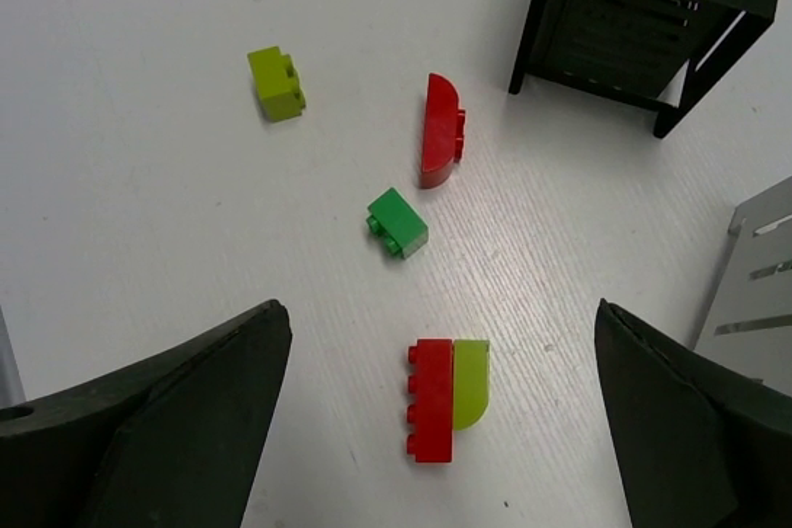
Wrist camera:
<question>To get the small green plastic brick @ x=279, y=92 sliding toward the green lego @ x=470, y=352, which side of it do I hit, right or left, camera view?</question>
<answer>left</answer>
<question>Putting the small green plastic brick @ x=279, y=92 and the green lego @ x=470, y=352 in a lunchbox without changing their sideways order in the image, on which side does the green lego @ x=470, y=352 end up: left or right?</question>
<answer>right</answer>
<question>Using the usual image convention with the origin at the top-left corner, which has a smaller row index: the green lego @ x=470, y=352 or the small green plastic brick @ x=279, y=92?</question>
<answer>the small green plastic brick</answer>
